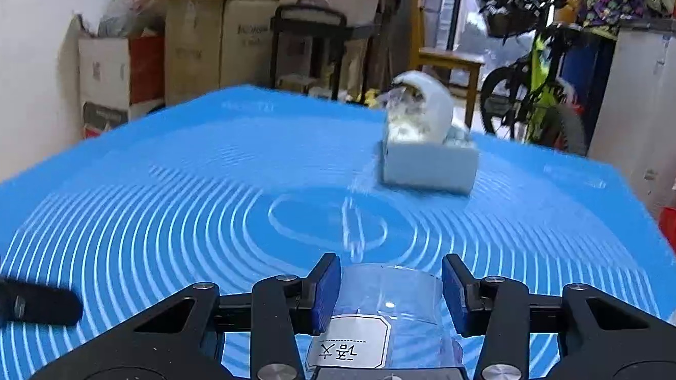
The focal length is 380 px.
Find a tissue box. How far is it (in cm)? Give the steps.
Position in the image: (448, 166)
Edge pixels: (382, 150), (478, 162)
Apparent size = √((478 - 382)² + (162 - 150)²) = 97 px
True size ≈ 9.1 cm
Distance from the camera = focal length × true size / apparent size = 380 × 9.1 / 97 = 35.6 cm
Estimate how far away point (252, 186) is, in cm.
32.5
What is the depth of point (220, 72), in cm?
79.2
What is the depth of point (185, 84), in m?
0.843
